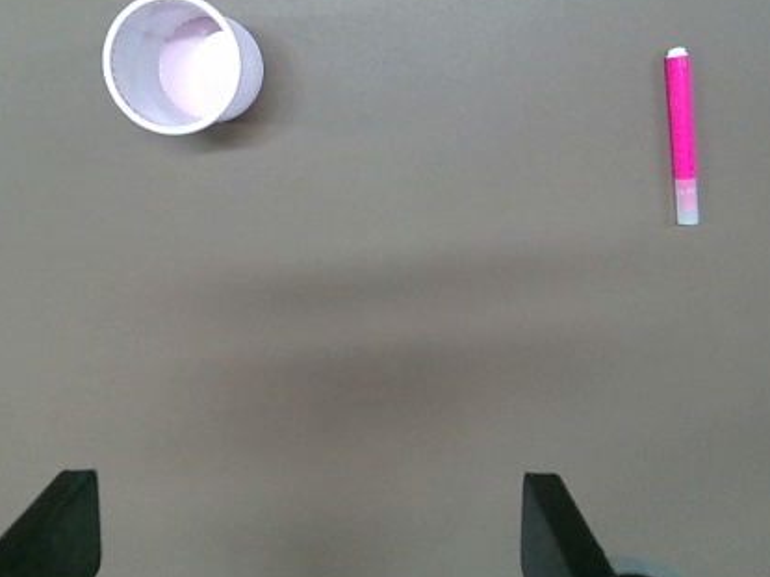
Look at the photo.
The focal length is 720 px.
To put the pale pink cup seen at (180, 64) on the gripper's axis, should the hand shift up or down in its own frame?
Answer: Move up.
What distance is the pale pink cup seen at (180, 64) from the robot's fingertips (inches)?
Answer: 17.5 inches, roughly.
